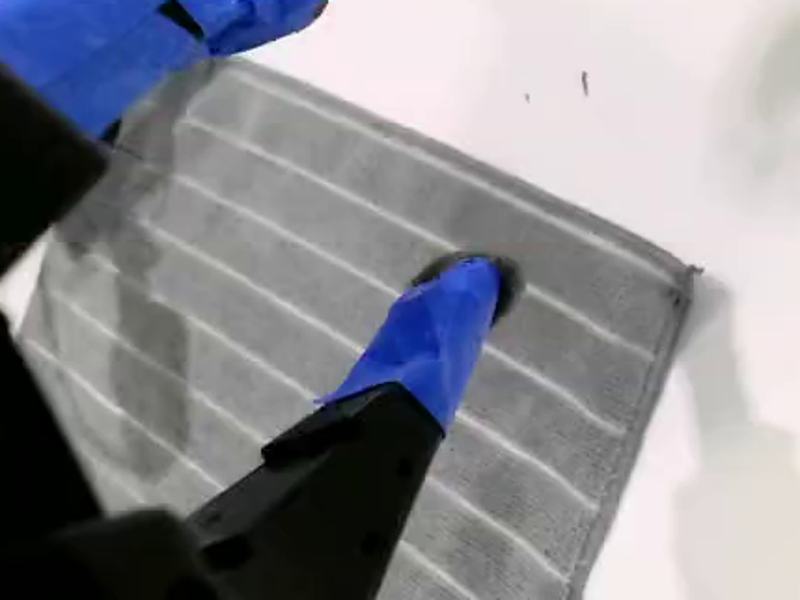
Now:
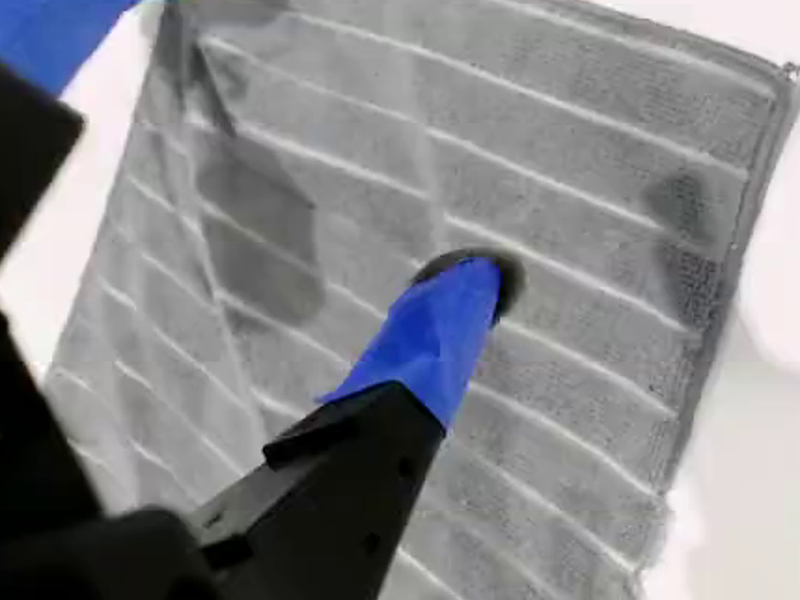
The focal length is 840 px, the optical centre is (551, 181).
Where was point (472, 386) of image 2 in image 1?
hidden
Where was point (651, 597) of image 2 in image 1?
out of view
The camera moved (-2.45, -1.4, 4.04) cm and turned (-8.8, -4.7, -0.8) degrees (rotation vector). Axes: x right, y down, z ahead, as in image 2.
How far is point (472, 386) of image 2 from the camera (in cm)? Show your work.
Match in image 1: hidden, so can't triangulate
Estimated depth ~ 27.5 cm
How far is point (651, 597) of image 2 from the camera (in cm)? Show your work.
Match in image 1: out of view, so can't triangulate
Estimated depth ~ 24.3 cm
